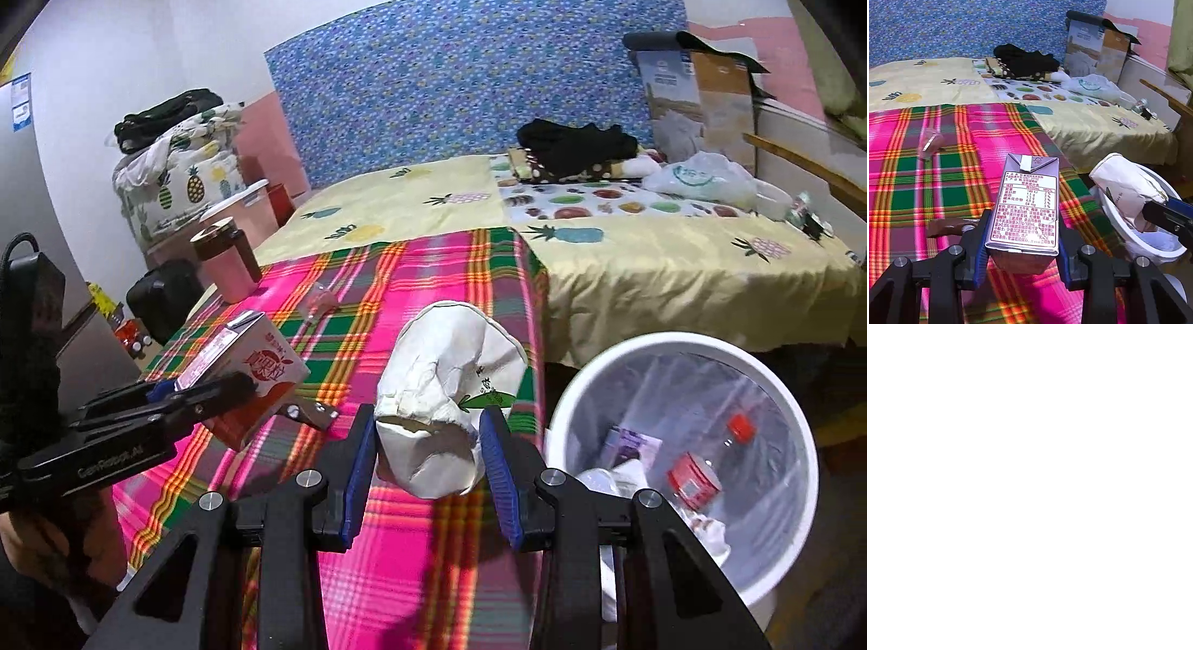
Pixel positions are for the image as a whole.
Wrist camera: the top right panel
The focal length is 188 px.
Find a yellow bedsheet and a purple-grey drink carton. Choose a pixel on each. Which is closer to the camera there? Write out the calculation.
Yellow bedsheet: pixel (1086, 126), depth ≈ 68.7 cm
Purple-grey drink carton: pixel (1028, 195), depth ≈ 10.6 cm
Comparison: 10.6 < 68.7
Closer: purple-grey drink carton
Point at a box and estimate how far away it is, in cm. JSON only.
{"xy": [1097, 47], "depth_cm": 99.3}
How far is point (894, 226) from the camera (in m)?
0.18
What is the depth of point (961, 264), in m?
0.07
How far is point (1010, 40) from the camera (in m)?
1.17
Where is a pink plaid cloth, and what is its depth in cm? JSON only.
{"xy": [873, 195], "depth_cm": 20.2}
